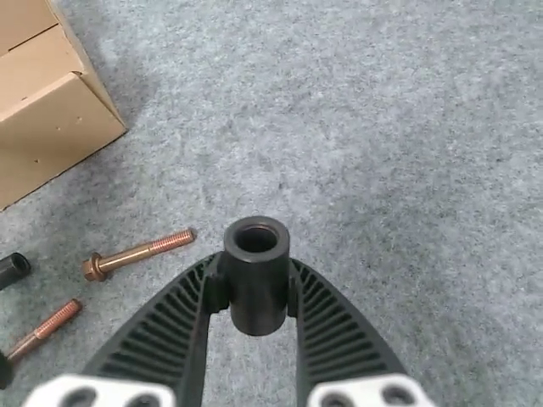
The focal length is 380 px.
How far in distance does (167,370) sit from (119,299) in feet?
0.65

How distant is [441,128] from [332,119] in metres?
0.08

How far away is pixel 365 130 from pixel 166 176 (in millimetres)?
154

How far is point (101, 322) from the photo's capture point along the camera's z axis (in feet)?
0.83

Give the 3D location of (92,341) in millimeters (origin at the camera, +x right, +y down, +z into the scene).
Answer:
(-121, 89, 249)

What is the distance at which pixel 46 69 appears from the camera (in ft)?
1.21

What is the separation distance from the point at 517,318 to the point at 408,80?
0.18 meters

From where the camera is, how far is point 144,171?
0.30m

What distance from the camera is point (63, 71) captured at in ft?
1.19

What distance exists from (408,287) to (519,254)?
0.07 metres

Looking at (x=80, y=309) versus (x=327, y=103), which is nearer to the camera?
(x=80, y=309)

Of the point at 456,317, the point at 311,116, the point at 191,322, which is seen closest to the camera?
the point at 191,322

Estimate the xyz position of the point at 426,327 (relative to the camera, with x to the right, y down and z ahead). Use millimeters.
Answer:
(84, 71, 220)

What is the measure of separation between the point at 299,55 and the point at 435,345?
24.1cm

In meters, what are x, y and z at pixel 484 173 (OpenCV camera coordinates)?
(0.135, -0.020, 0.253)

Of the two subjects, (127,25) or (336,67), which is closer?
(336,67)

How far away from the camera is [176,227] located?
27.4 centimetres

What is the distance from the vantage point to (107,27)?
38.4 cm

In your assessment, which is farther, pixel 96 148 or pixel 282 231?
pixel 96 148

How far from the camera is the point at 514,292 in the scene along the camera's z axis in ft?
0.72

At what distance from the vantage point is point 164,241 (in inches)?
10.31

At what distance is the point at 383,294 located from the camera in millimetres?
232

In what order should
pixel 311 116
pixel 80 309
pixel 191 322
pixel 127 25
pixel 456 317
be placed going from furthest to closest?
pixel 127 25
pixel 311 116
pixel 80 309
pixel 456 317
pixel 191 322
